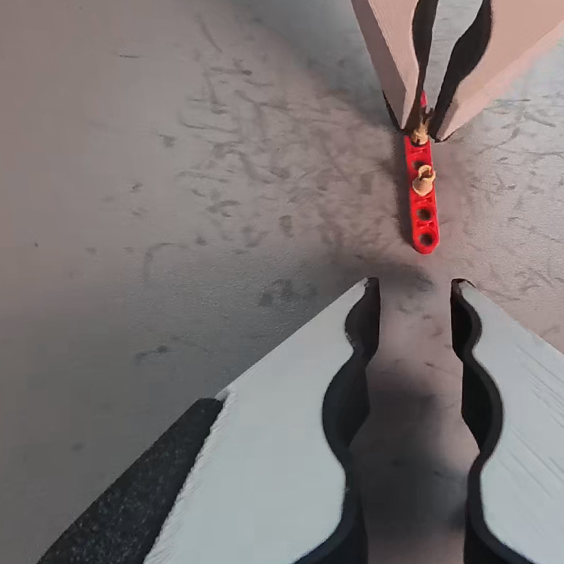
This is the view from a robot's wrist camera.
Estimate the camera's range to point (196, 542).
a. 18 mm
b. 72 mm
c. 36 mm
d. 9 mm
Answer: b
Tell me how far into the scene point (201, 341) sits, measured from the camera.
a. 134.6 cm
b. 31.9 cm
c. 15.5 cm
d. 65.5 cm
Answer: c
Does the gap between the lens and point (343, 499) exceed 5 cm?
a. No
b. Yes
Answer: b
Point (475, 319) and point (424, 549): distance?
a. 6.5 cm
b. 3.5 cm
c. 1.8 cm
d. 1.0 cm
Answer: a
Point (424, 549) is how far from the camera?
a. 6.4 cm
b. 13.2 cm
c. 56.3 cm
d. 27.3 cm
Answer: b
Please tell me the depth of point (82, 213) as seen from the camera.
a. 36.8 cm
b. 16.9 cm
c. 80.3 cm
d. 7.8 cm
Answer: b
